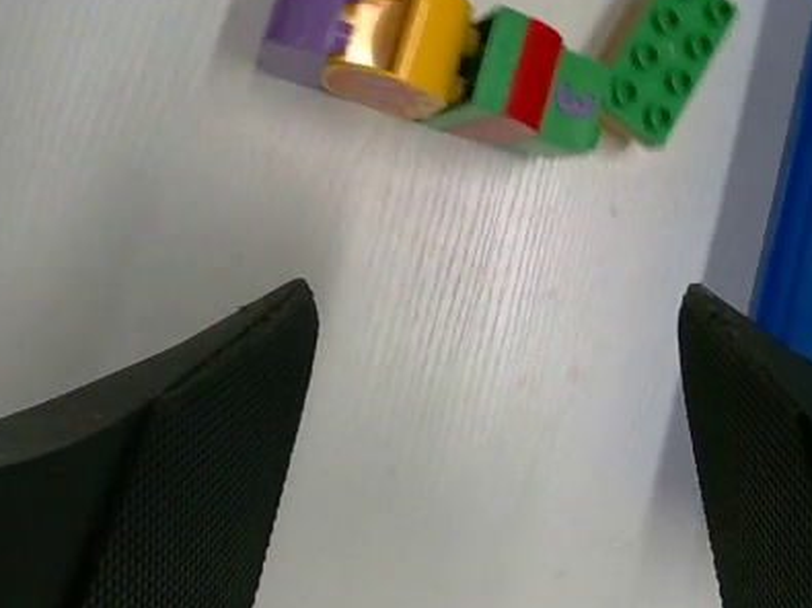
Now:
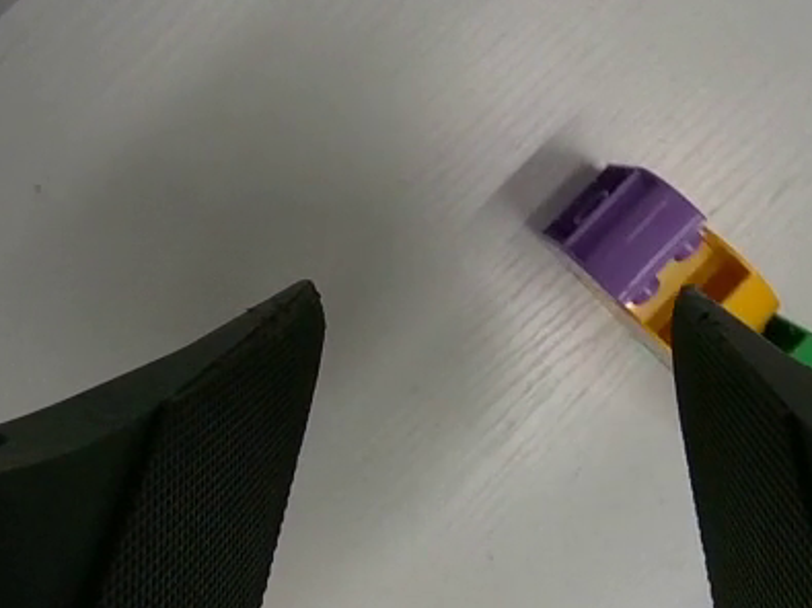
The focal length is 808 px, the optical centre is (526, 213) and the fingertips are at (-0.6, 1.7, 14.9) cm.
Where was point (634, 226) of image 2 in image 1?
out of view
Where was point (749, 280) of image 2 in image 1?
out of view
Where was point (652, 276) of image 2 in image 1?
[341, 22]
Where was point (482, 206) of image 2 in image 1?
[209, 67]
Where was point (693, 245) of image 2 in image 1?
out of view
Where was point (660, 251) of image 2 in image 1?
out of view
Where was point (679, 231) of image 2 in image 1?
out of view
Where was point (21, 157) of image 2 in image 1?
out of view
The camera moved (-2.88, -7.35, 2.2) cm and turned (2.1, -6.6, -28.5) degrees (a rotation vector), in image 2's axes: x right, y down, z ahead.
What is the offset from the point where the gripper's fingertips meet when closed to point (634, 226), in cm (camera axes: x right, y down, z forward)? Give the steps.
In image 1: out of view, so can't triangulate
Depth by eye: about 21.0 cm
Right of the camera = (x - centre x) * depth / focal length = (634 - 526) * 21.0 / 808 = 2.8 cm
Down from the camera = (y - centre y) * depth / focal length = (226 - 213) * 21.0 / 808 = 0.3 cm
Offset = (right, down, depth) - fingertips = (2.8, 0.3, 21.0) - (-0.6, 1.7, 14.9) = (3.4, -1.4, 6.1) cm
Would closing now pinch that exact spot? no
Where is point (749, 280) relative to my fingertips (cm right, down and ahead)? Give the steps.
In image 1: out of view, so can't triangulate
Depth by eye: about 21.1 cm
Right of the camera = (x - centre x) * depth / focal length = (749 - 526) * 21.1 / 808 = 5.8 cm
Down from the camera = (y - centre y) * depth / focal length = (280 - 213) * 21.1 / 808 = 1.7 cm
Offset = (right, down, depth) - fingertips = (5.8, 1.7, 21.1) - (-0.6, 1.7, 14.9) = (6.4, 0.0, 6.2) cm
Would closing now pinch that exact spot? no
